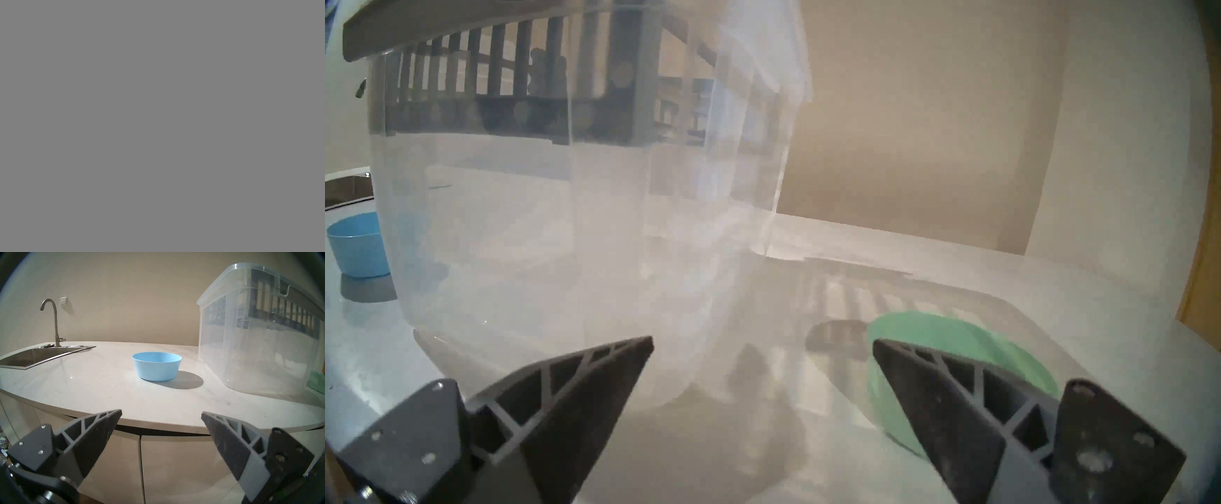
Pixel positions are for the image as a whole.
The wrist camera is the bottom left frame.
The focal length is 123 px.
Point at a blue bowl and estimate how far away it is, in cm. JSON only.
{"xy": [156, 365], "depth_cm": 24.6}
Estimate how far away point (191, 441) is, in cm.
14.7
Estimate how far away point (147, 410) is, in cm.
17.6
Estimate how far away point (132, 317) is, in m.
1.07
